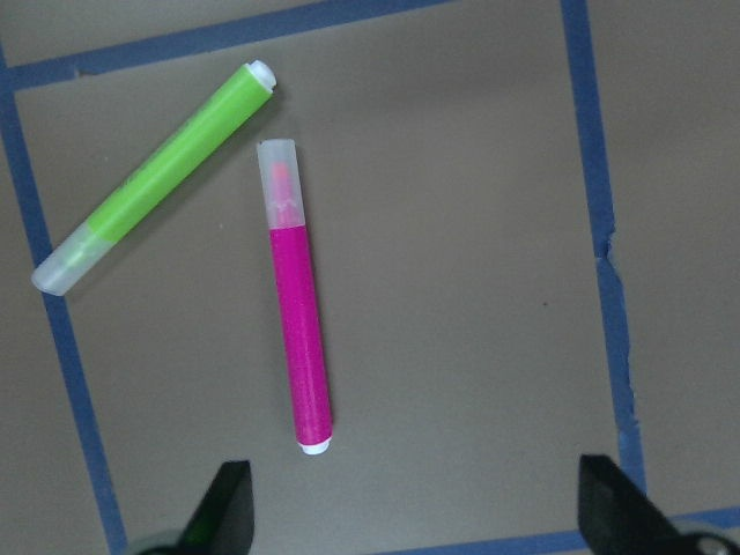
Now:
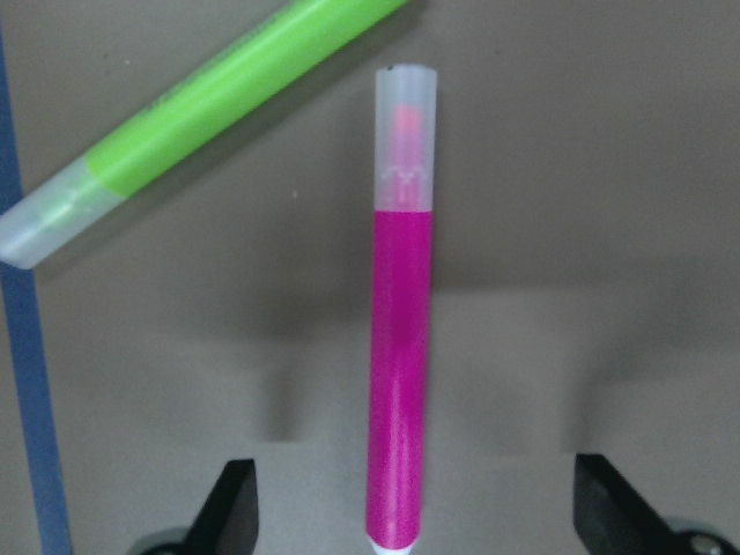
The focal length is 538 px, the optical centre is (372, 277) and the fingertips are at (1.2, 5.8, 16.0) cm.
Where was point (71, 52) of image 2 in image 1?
[71, 157]
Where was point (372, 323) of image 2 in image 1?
[279, 299]
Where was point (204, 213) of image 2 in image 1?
[165, 247]
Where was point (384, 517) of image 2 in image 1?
[303, 424]
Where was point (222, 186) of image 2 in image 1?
[175, 228]
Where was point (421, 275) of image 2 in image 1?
[304, 266]
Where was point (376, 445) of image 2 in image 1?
[292, 376]
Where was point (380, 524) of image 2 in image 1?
[302, 430]
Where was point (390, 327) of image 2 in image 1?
[290, 300]
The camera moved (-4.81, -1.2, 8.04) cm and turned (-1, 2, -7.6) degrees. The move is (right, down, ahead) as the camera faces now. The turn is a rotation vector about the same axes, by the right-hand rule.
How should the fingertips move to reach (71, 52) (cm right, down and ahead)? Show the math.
Same point in image 1: (71, 157)
Lens distortion: small
With the camera's turn undone = (71, 157) rotated by (1, -2, 7.6) degrees = (64, 104)
Shift in y = 104 − 52 = 52 px
Pixels from centre = 104 − 277 = -173 px
Depth = (focal length × move down − pixels from centre × move ahead) / shift = (538 × (-1.2) − (-173) × 8.04) / 52 = (-645.6 − (-1390.92)) / 52 = 745.32 / 52 = 14.3 cm
Right of the camera = (x − centre x) × depth / focal length = (71 − 372) × 14.3 / 538 = -8.0 cm
Down from the camera = (y − centre y) × depth / focal length = (52 − 277) × 14.3 / 538 = -6.0 cm
From the fingertips = (right, down, depth) − fingertips = (-8.0, -6.0, 14.3) − (1.2, 5.8, 16.0) = (-9.2, -11.8, -1.7) cm
Would the fingertips close on that exact spot? no
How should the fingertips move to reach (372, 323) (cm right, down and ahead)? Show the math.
Same point in image 1: (279, 299)
Lens distortion: small
With the camera's turn undone = (279, 299) rotated by (1, -2, 7.6) degrees = (258, 276)
Shift in x = 258 − 372 = -114 px
Pixels from centre = 258 − 372 = -114 px
Depth = (focal length × move right − pixels from centre × move ahead) / shift = (538 × (-4.81) − (-114) × 8.04) / (-114) = (-2587.78 − (-916.56)) / (-114) = -1671.22 / (-114) = 14.7 cm
Right of the camera = (x − centre x) × depth / focal length = (372 − 372) × 14.7 / 538 = 0.0 cm
Down from the camera = (y − centre y) × depth / focal length = (323 − 277) × 14.7 / 538 = 1.3 cm
From the fingertips = (right, down, depth) − fingertips = (0.0, 1.3, 14.7) − (1.2, 5.8, 16.0) = (-1.2, -4.5, -1.3) cm
Would the fingertips close on that exact spot? no
